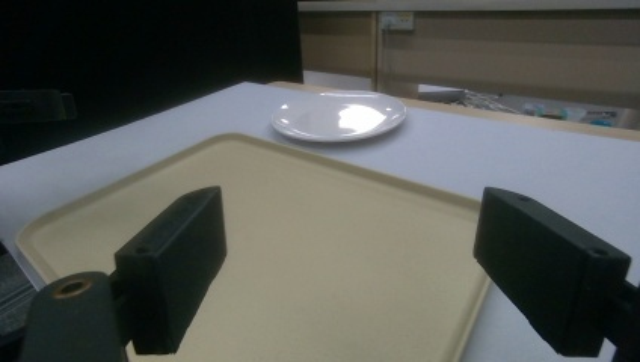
Prompt: Tell me which of the plate at (340, 115) and the tray at (302, 219) is more distant from the lens. Answer in a sentence.
Response: The plate is deeper.

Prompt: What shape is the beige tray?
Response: Rectangular with rounded corners

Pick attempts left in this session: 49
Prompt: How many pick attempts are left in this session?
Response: There are 49 pick attempts left in this session.

Prompt: Give me the direct distance from pixel (571, 100) to the plate at (340, 115). Tell me briefly.
Response: Roughly 121.8 cm.

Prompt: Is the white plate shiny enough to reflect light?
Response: Yes, it reflects light

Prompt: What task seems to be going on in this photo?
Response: A gripper seems to be getting ready to handle tableware on a table.

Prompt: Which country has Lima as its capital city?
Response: Lima is the capital city of Peru.

